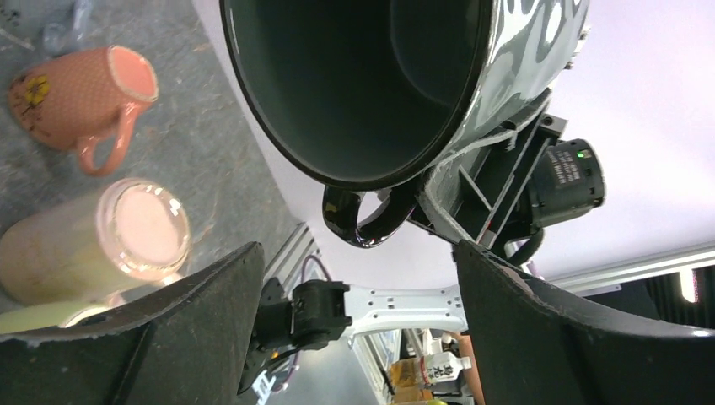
If the wrist turned the camera away from the pink patterned mug seen at 80,97, would it be turning left or right?
Answer: Right.
A person stands opposite the camera, facing it. Is 'reach left from the pink patterned mug seen at 80,97' the right advice for getting the dark mug seen at 380,80?
Answer: Yes.
